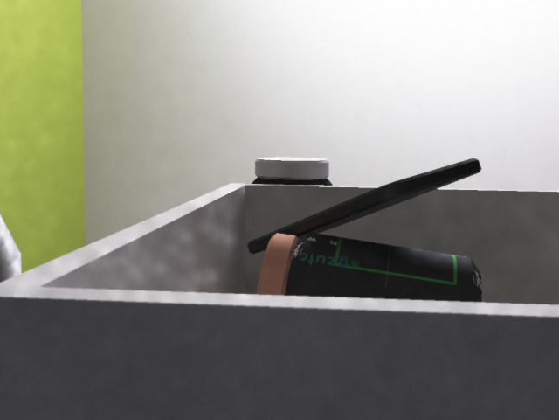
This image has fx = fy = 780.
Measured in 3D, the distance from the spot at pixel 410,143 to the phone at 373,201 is 250.1cm.
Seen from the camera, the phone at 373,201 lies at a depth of 38.8cm.
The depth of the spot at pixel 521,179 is 262.4cm.
